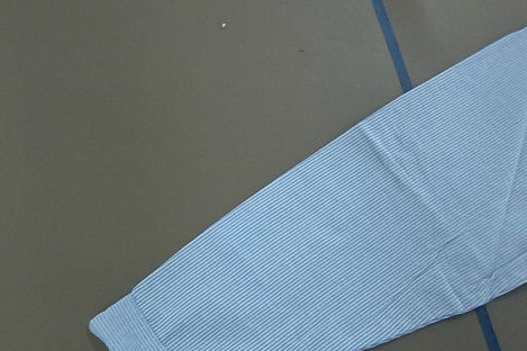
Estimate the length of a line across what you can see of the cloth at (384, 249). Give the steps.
True size ≈ 16.9 cm
Edges: (325, 147), (427, 324)
Apparent size = sqrt((427 - 325)^2 + (324 - 147)^2) = 204 px
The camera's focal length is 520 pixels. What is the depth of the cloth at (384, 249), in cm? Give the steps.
Depth = focal length * true size / apparent size = 520 * 16.9 / 204 = 43.1 cm
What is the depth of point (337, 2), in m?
0.493
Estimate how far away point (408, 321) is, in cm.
42.0
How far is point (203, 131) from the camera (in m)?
0.451
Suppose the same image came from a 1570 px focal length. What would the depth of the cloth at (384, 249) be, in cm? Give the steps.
Depth = focal length * true size / apparent size = 1570 * 16.9 / 204 = 130.1 cm
